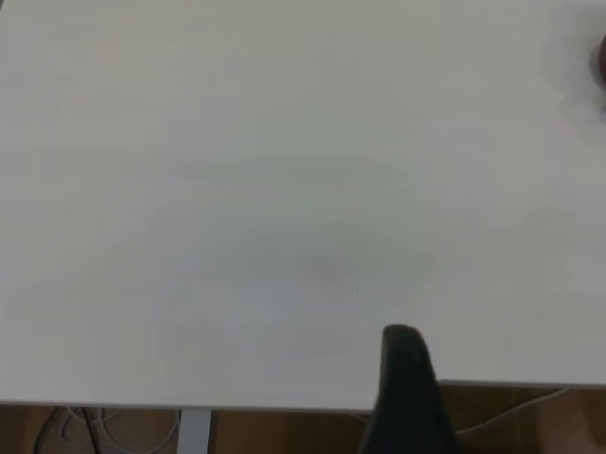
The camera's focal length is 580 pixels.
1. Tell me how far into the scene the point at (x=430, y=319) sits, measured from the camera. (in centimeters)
Approx. 47.7 centimeters.
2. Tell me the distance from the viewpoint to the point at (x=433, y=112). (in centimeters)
Approx. 56.0 centimeters.
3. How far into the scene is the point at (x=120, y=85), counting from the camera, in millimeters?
Approx. 573 millimeters.
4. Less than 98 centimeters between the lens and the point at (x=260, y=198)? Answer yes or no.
Yes.
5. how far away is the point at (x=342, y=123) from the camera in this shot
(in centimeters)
Approx. 55.5 centimeters.
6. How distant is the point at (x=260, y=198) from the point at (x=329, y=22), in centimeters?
Approx. 21.6 centimeters.
